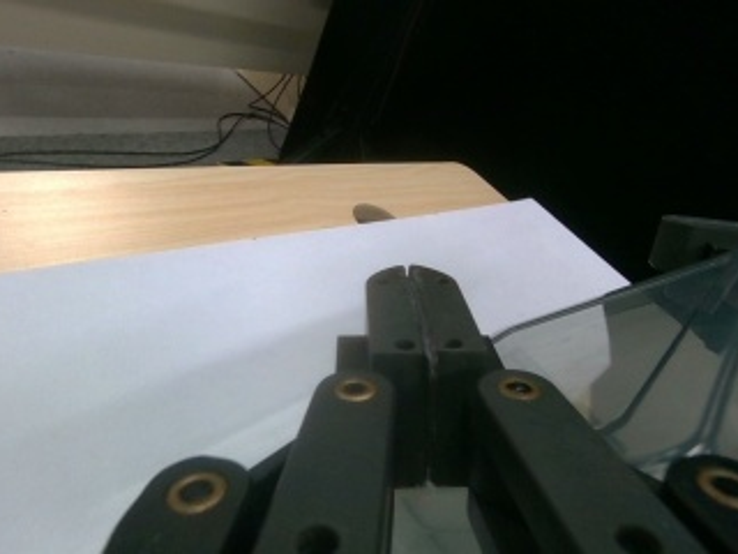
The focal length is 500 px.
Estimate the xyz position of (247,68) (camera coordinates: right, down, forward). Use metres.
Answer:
(-0.401, -0.690, 1.634)

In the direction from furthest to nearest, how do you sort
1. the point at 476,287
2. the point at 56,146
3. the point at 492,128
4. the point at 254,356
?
the point at 56,146
the point at 492,128
the point at 476,287
the point at 254,356

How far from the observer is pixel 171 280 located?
0.834ft

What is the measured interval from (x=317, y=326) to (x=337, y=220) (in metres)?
0.156

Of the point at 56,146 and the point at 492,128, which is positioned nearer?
the point at 492,128

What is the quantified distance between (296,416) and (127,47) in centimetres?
144.0

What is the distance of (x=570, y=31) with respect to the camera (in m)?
1.016

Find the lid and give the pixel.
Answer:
(665,356)

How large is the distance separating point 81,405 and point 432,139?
1199 millimetres

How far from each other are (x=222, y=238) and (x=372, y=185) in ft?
0.647

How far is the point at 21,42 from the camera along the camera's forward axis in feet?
3.821

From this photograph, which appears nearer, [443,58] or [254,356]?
[254,356]

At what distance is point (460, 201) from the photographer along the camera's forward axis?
0.558 meters

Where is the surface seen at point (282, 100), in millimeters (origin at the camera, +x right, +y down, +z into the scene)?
(-361, -734, 2065)

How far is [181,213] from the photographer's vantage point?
33.1cm

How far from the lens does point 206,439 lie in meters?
0.202

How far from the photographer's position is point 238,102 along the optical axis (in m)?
2.019

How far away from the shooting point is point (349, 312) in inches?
11.79
